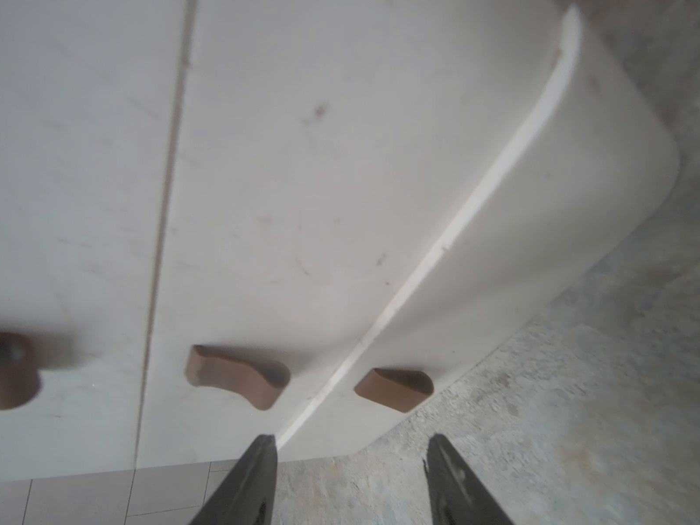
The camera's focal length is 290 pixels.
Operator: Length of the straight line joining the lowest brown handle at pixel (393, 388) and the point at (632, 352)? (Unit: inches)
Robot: About 3.7 in.
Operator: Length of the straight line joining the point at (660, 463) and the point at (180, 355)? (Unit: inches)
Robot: About 6.6 in.
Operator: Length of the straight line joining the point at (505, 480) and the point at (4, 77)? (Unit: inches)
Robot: About 7.8 in.
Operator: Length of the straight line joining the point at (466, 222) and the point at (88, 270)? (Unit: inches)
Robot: About 3.8 in.
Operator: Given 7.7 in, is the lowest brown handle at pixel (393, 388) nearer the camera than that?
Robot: yep
